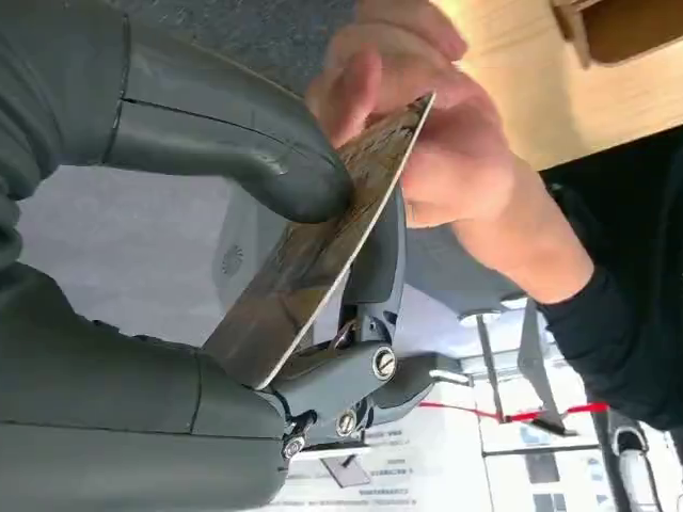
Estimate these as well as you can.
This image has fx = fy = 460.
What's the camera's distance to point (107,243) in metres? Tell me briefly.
The range from the camera to point (107,243) is 2.43 metres.
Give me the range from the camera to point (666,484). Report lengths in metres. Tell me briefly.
Point (666,484) appears at a camera distance of 1.42 metres.
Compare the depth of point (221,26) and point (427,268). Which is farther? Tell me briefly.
Between point (221,26) and point (427,268), the one lying at greater depth is point (427,268).
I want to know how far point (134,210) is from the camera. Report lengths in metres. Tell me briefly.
From the lens, point (134,210) is about 2.15 metres away.
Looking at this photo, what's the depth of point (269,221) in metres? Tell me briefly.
Point (269,221) sits 1.40 metres from the camera.
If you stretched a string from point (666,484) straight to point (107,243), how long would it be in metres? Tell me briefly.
A string stretched from point (666,484) to point (107,243) would measure 2.59 metres.
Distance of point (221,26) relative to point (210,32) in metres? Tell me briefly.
Measured point to point, point (210,32) and point (221,26) are 0.04 metres apart.
